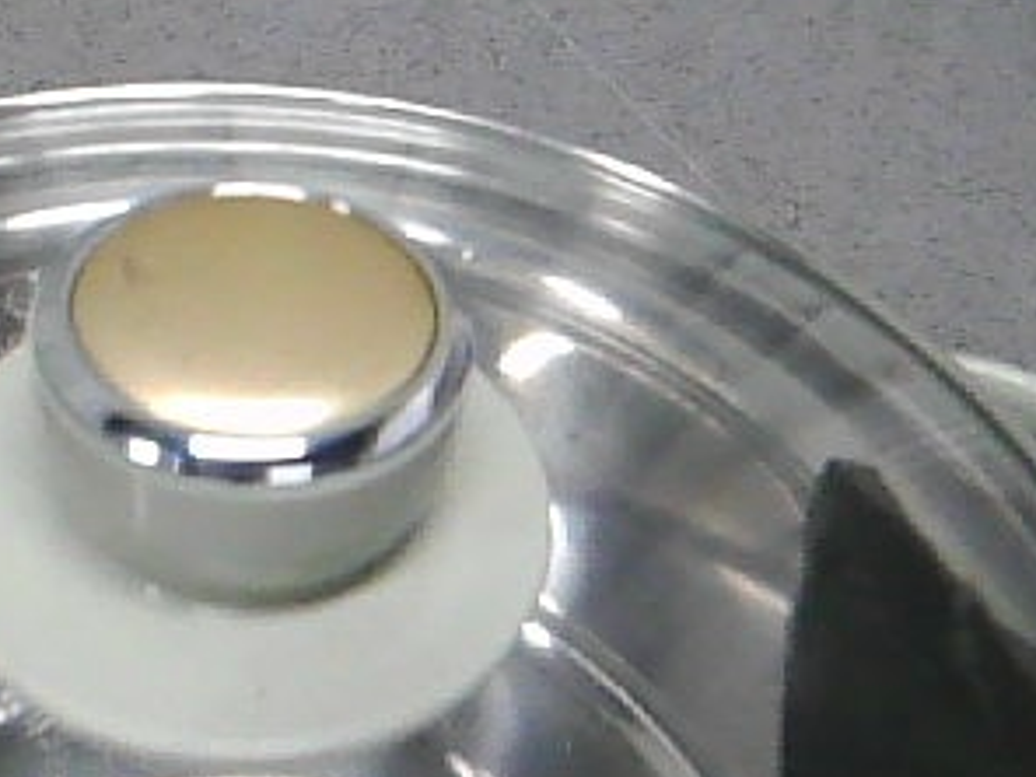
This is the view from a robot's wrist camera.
If a hand at the photo's centre reaches for the round knob, does it go left or right?
left
Suppose the round knob gets nudged to the left in the picture; would it end up more centred?
no
